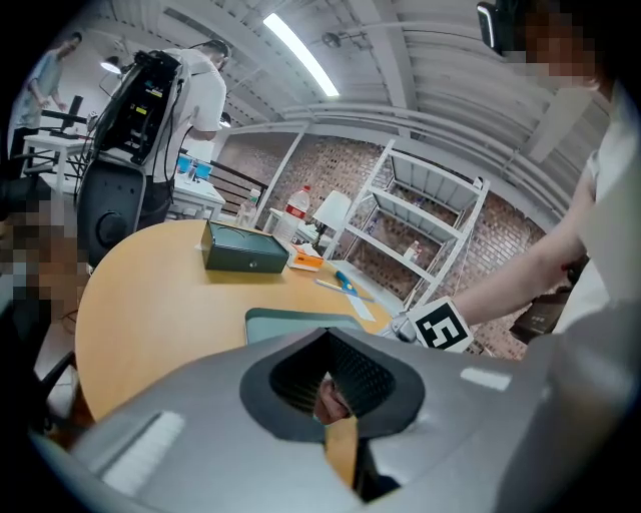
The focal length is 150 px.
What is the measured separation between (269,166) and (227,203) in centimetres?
125.5

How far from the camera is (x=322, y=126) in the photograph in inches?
97.94

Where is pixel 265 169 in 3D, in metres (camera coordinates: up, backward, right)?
(1.957, -3.125, -1.292)

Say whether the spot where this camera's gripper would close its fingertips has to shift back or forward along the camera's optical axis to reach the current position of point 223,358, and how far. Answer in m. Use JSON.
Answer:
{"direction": "back", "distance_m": 0.051}

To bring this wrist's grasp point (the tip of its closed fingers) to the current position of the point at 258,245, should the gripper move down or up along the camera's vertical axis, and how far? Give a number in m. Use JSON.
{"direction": "up", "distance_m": 0.079}

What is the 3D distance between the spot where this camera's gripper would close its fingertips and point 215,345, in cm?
21.3

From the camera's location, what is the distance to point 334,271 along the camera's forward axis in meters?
0.857

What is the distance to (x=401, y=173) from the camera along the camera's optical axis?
1.540 metres

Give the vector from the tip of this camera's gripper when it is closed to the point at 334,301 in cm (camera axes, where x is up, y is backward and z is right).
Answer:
(-11.8, -42.5, 3.7)

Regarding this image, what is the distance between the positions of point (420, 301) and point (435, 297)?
66.6 centimetres

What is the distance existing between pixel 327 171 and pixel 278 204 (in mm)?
1137

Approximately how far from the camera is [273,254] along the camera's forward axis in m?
0.455

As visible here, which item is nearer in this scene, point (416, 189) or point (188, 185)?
point (188, 185)

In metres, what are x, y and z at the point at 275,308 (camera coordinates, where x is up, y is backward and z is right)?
(-0.133, -0.352, -0.113)

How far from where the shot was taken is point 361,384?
0.069 m

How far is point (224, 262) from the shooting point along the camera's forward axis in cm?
35.1

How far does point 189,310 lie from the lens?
0.210 metres

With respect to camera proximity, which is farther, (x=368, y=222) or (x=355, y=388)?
(x=368, y=222)

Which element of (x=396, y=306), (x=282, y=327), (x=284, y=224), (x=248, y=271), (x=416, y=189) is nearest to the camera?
(x=282, y=327)

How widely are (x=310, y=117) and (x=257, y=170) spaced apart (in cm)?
173.5

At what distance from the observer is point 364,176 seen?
2073 mm

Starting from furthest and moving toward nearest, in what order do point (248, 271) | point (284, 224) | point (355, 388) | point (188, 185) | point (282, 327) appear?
1. point (188, 185)
2. point (284, 224)
3. point (248, 271)
4. point (282, 327)
5. point (355, 388)

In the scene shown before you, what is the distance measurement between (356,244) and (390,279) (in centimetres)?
64.3

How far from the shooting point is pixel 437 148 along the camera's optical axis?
154.3 centimetres

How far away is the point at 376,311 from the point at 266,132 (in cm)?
473.1

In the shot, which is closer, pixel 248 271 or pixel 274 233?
pixel 248 271

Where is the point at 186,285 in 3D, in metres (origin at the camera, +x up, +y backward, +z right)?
(-0.064, -0.249, -0.279)
